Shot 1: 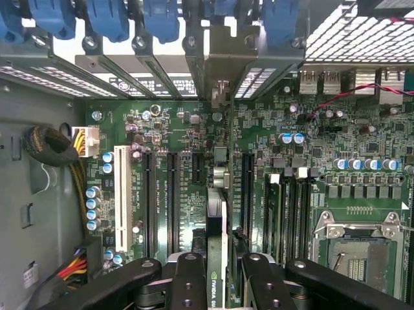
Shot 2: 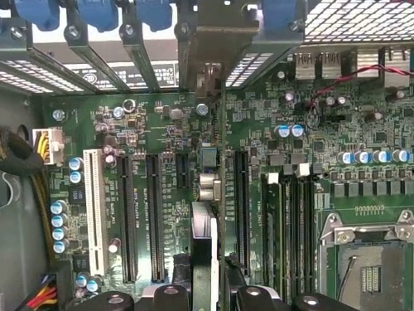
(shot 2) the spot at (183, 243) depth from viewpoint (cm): 23.2
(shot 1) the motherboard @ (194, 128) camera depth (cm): 21.1
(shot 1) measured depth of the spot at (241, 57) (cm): 10.4
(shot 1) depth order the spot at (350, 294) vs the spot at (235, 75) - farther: spot at (235, 75)
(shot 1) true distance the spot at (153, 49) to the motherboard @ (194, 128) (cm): 11.1
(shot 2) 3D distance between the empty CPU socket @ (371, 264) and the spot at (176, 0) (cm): 22.7
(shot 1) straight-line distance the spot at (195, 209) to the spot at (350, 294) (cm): 14.6
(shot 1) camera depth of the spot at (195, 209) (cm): 21.5
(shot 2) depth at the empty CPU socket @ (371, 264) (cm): 24.3
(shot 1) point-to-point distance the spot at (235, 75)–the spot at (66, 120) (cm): 14.1
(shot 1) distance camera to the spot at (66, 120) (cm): 19.8
